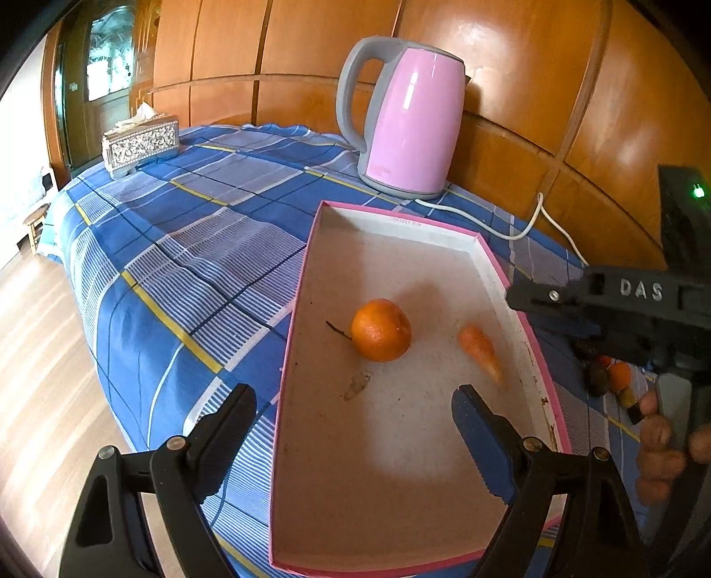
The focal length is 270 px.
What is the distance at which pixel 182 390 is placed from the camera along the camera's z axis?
0.487 feet

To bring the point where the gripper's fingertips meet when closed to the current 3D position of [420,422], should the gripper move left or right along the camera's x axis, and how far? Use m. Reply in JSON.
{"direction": "right", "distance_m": 0.042}

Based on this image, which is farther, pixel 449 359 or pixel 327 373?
pixel 449 359

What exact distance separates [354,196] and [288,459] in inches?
12.98

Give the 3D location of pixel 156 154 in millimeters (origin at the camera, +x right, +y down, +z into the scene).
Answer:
(-403, -317, 383)

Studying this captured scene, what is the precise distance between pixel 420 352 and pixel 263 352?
11.2 centimetres

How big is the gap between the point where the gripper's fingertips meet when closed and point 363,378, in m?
0.045

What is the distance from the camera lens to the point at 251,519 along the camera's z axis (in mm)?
114

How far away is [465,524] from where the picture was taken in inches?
4.51

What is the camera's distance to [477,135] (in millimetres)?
412

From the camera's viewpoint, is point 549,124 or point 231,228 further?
point 549,124

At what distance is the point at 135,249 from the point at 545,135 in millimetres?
661

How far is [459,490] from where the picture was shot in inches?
5.13

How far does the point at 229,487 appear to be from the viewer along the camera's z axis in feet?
0.415

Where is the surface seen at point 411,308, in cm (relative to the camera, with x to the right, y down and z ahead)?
(4.9, -0.1, 22.4)

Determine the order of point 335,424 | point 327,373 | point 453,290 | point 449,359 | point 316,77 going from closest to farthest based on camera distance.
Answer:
point 335,424, point 327,373, point 449,359, point 453,290, point 316,77

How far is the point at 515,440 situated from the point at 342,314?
155mm

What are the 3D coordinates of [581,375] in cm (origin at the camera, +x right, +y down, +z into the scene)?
(25.6, 7.4, 22.0)

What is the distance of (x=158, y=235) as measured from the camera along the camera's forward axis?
236 millimetres

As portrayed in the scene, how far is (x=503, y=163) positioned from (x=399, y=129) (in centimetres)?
25.8

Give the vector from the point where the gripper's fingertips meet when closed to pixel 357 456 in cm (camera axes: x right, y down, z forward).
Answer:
(0.3, 4.8, 0.8)

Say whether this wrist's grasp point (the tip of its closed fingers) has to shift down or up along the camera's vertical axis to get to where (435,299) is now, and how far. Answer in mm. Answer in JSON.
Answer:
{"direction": "up", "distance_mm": 44}

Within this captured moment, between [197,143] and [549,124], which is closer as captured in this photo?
[549,124]

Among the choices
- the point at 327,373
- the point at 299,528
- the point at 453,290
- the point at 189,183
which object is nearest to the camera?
the point at 299,528

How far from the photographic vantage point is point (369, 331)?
0.161 meters

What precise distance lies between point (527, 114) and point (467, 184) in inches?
8.14

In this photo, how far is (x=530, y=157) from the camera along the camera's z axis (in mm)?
383
